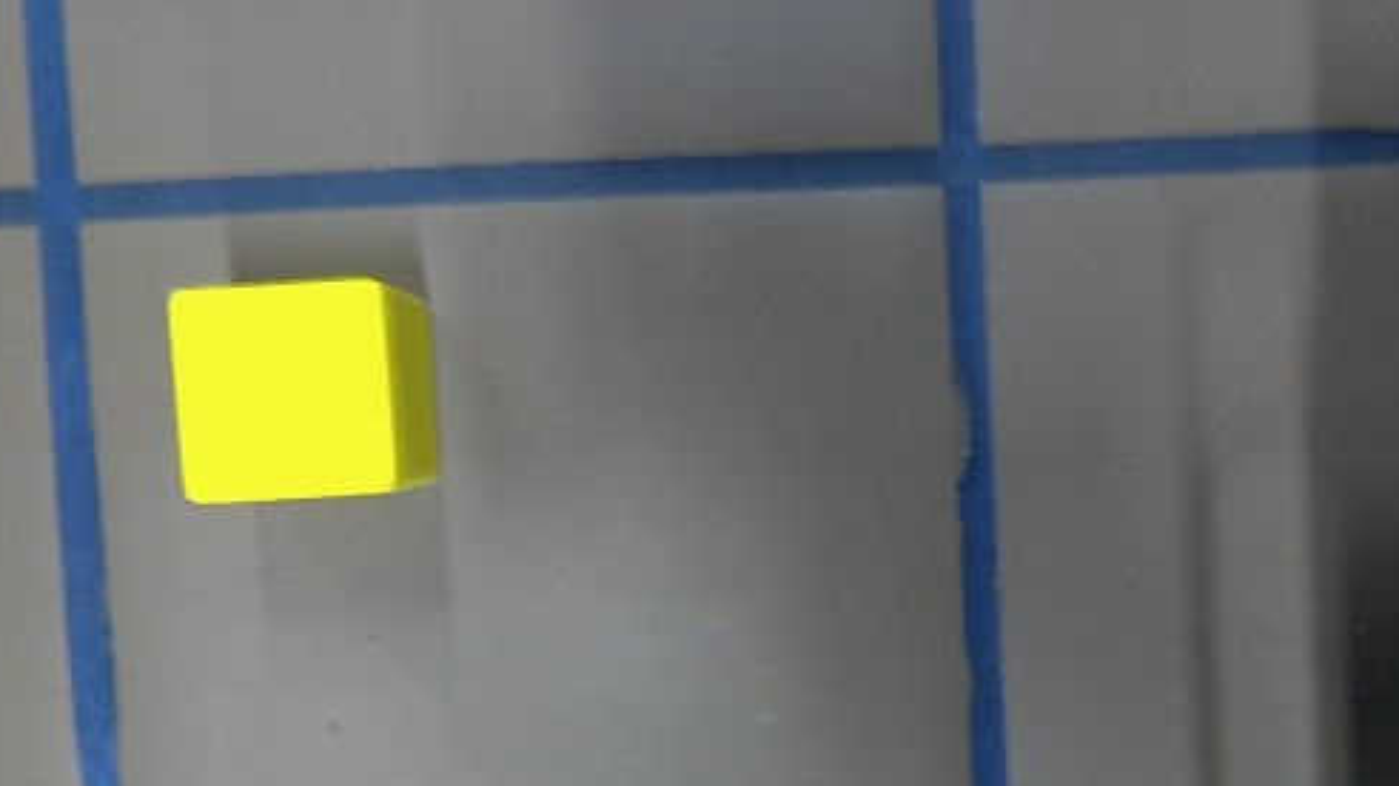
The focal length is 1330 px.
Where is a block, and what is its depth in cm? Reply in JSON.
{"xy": [306, 377], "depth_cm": 30.2}
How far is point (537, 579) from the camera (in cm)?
35.7
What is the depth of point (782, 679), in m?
0.36
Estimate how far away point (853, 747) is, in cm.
36.1
